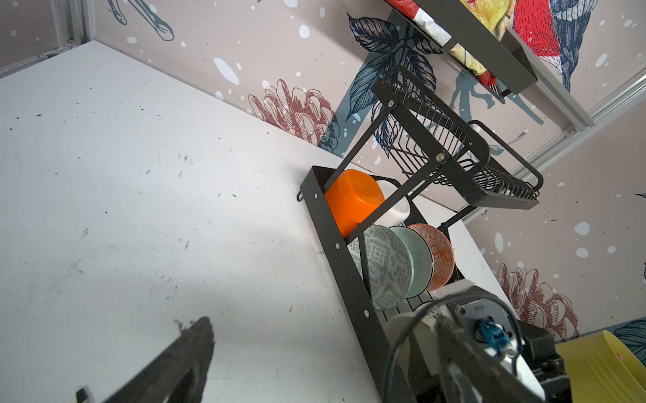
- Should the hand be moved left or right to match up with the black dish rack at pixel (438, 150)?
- right
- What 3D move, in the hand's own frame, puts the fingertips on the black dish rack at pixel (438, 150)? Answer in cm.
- Measured from the fingertips in the gripper frame, the black dish rack at pixel (438, 150) lies 12.4 centimetres to the right, 2.2 centimetres up and 16.9 centimetres forward.
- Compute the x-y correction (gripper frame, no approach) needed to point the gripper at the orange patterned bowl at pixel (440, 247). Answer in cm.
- The gripper should go 21.0 centimetres to the right and 16.1 centimetres down.
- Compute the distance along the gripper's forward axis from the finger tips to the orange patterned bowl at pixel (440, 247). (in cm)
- The orange patterned bowl at pixel (440, 247): 25.1 centimetres.
